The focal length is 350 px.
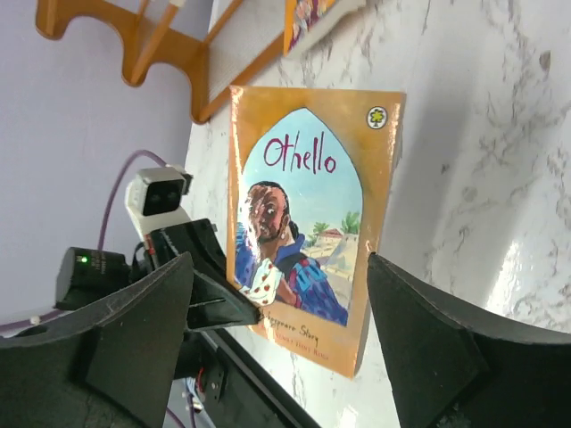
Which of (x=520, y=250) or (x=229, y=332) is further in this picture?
(x=229, y=332)

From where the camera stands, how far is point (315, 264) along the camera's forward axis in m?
0.236

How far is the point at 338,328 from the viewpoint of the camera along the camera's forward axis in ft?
0.759

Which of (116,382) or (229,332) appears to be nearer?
(116,382)

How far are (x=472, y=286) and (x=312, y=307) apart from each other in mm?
133

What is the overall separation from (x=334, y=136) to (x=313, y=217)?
5.4 cm

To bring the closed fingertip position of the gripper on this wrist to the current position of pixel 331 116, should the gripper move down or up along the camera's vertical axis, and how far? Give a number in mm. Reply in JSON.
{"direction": "up", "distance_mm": 79}

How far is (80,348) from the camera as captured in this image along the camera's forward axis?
6.7 centimetres

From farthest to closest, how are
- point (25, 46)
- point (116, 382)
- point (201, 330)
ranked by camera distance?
point (25, 46), point (201, 330), point (116, 382)

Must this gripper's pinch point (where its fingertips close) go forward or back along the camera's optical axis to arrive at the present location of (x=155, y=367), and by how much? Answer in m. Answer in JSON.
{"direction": "back", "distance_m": 0.043}

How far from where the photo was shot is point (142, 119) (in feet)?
2.570

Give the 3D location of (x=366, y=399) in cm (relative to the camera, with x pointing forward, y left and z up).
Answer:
(34.4, -8.2, -18.4)

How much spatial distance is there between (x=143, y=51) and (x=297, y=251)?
1.699 feet

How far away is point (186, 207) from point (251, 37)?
38.1cm

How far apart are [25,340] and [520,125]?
0.310 m

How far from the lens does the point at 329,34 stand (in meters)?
0.445

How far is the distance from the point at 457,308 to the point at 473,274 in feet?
0.706

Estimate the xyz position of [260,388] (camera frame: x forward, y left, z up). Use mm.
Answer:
(490, 34, -245)

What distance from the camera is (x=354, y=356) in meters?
0.228

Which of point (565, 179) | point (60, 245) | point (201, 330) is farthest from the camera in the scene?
point (60, 245)

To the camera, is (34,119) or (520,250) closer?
(520,250)

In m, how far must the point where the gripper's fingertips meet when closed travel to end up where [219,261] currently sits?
0.190

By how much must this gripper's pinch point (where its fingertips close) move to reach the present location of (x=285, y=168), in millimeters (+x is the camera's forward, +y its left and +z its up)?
(88, -3, 52)

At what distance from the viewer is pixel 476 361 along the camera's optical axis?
0.213ft

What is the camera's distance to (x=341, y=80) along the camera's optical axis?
1.375 feet

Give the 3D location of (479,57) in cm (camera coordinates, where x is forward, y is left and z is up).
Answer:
(28.7, -16.3, 13.1)

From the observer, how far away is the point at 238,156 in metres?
0.264
